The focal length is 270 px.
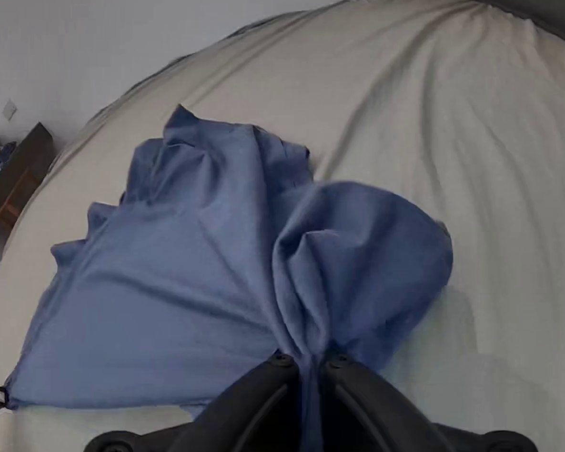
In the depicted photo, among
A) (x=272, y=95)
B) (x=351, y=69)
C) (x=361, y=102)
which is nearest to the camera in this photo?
(x=361, y=102)

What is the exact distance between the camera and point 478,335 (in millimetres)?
124

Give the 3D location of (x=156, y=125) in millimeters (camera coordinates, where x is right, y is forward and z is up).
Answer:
(-292, 560, 231)

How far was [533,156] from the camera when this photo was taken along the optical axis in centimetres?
17.0

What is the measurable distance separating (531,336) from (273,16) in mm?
1262

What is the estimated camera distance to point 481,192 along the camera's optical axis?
176 mm

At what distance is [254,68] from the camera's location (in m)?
0.540

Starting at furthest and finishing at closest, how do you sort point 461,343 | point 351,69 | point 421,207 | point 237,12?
1. point 237,12
2. point 351,69
3. point 421,207
4. point 461,343

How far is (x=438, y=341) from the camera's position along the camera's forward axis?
0.133 meters

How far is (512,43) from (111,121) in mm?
1219

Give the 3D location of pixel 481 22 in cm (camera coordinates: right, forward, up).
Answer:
(42.7, 37.5, 46.4)

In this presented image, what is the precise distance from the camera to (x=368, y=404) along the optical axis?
0.205 feet

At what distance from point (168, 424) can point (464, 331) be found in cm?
22.7

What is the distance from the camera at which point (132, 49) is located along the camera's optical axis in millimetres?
993

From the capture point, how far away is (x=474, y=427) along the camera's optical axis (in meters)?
0.095

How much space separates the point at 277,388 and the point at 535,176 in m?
0.250

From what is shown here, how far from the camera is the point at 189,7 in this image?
87.3cm

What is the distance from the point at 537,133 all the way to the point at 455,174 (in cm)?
12.3

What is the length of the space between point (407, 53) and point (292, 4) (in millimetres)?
839

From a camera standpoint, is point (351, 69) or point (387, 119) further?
point (351, 69)

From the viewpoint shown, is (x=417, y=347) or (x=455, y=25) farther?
(x=455, y=25)

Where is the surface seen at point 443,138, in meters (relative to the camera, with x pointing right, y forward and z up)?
(0.153, 0.223, 0.086)

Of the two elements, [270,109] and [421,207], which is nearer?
[421,207]
